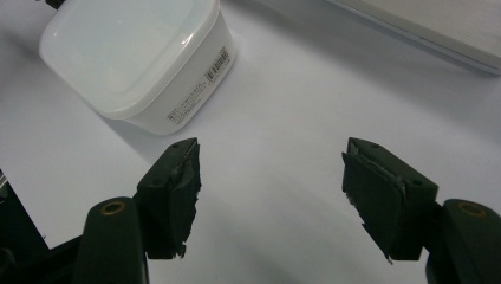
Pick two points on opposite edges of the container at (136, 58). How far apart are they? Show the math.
Actual size: about 13.2 cm
Edge pixels: (50, 67), (231, 67)
Size in the image = 231 - 50 = 181 px
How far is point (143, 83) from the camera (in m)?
0.159
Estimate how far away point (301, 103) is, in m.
0.197
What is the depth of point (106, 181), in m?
0.223
